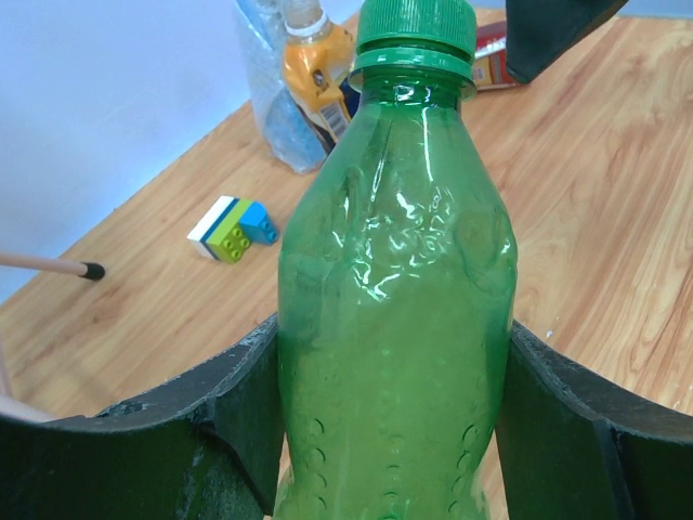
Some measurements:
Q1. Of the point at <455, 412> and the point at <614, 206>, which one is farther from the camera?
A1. The point at <614, 206>

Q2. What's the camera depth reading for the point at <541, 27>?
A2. Approximately 20.0 cm

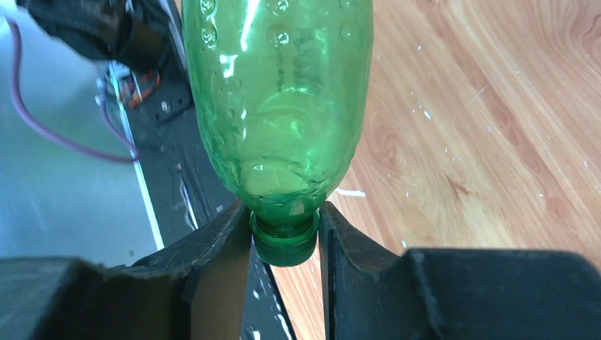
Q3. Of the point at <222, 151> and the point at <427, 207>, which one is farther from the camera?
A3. The point at <427, 207>

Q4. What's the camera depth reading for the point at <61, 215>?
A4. Approximately 44.4 cm

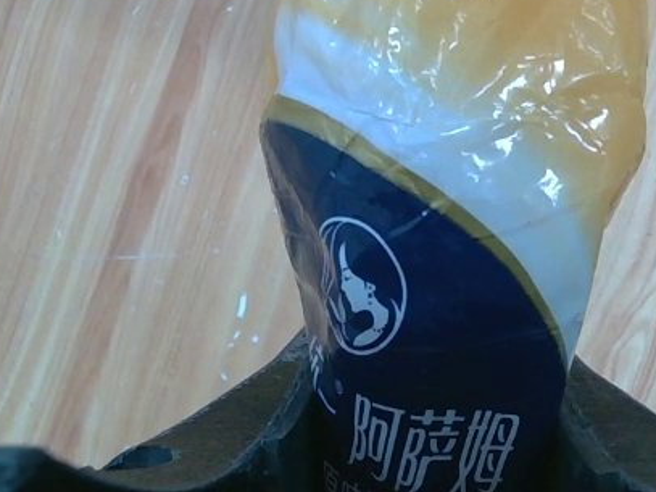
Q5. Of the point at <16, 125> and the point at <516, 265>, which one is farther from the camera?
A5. The point at <16, 125>

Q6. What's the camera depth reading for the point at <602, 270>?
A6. Approximately 22.5 cm

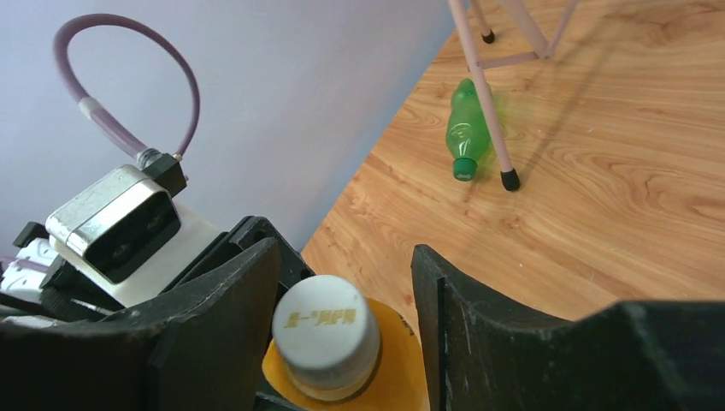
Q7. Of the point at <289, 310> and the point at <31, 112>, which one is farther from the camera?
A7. The point at <31, 112>

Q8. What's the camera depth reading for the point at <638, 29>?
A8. Approximately 43.1 cm

